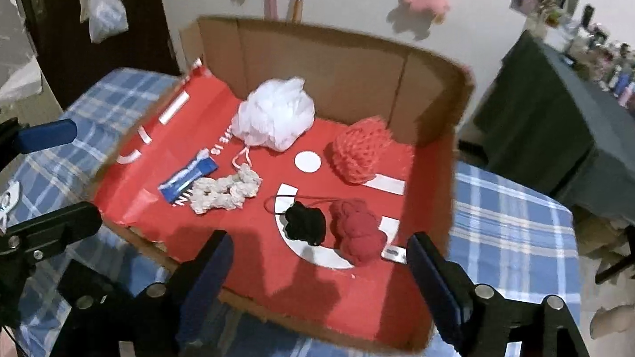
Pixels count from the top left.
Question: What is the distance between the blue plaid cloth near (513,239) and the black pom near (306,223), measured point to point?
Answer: 0.260 metres

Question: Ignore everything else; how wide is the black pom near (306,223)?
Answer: 0.040 metres

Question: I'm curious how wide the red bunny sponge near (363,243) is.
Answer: 0.038 metres

